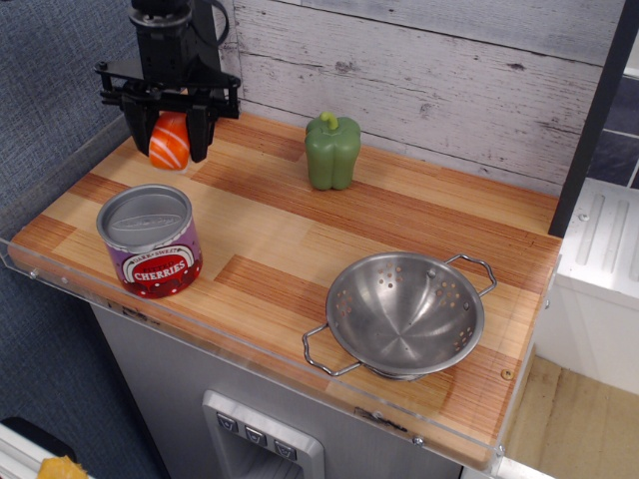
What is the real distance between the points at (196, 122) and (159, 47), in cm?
5.8
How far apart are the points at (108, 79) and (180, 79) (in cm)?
5.7
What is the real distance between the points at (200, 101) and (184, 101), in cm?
1.4
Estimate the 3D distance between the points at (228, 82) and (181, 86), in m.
0.032
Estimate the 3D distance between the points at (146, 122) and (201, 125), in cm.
4.4
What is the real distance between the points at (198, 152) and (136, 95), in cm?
5.9
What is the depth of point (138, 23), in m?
0.381
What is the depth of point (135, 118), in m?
0.437
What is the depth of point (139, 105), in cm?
42.8
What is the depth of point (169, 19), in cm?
38.4
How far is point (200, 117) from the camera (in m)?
0.430
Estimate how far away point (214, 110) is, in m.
0.436
